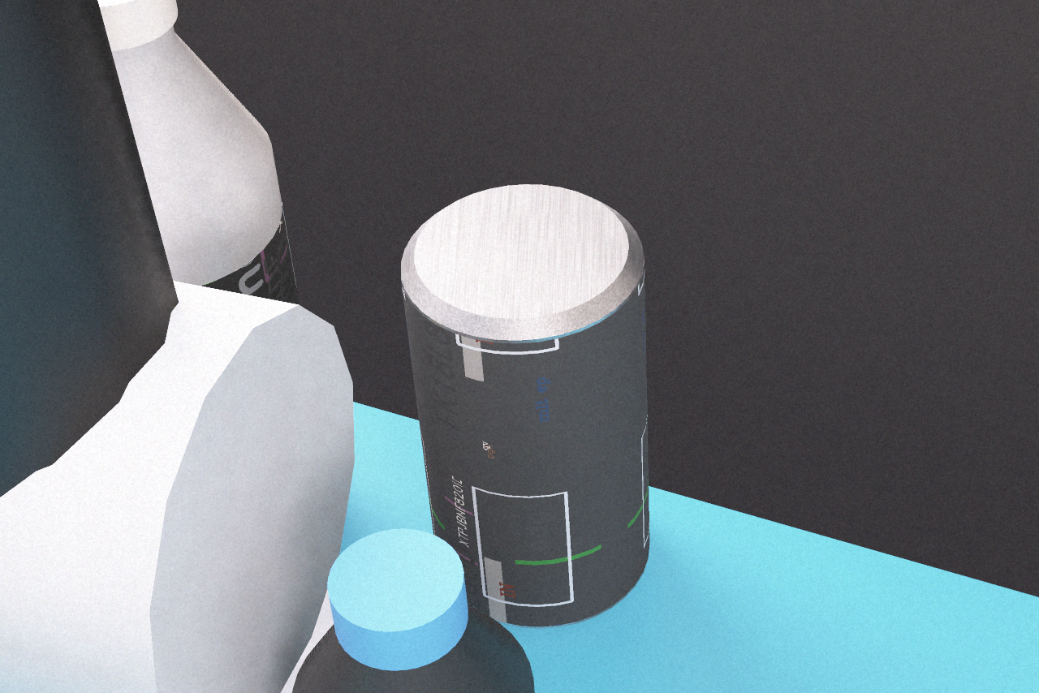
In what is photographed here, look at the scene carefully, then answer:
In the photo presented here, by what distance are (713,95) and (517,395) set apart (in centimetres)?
46.8

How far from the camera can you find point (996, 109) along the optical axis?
2.880 ft

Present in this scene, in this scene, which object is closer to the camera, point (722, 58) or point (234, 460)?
point (234, 460)

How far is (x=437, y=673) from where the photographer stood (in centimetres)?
42.0

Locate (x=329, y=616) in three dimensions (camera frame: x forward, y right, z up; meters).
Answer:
(0.535, -0.053, -0.076)

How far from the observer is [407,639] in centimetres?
40.9

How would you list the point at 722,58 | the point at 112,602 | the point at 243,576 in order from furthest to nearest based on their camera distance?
1. the point at 722,58
2. the point at 243,576
3. the point at 112,602

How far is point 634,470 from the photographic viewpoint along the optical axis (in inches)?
21.50

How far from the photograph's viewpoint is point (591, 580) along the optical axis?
55.8cm

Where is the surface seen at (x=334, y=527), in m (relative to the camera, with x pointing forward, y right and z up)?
(0.492, -0.048, -0.047)

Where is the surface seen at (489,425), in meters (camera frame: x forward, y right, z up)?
(0.514, -0.008, -0.021)

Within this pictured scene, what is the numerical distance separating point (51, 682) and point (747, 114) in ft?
1.943

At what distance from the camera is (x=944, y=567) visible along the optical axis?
1.082 meters

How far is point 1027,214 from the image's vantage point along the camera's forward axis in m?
0.907

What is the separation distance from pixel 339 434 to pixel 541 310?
0.061 m

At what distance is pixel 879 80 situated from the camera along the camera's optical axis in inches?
35.25

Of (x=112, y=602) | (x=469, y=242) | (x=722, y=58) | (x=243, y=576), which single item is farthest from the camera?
(x=722, y=58)

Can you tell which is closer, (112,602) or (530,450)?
(112,602)

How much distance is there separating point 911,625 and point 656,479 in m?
0.576

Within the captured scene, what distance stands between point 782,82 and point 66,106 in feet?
1.965

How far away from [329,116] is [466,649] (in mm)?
677

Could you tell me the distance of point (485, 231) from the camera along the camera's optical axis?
0.521 metres

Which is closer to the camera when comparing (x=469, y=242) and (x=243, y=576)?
(x=243, y=576)
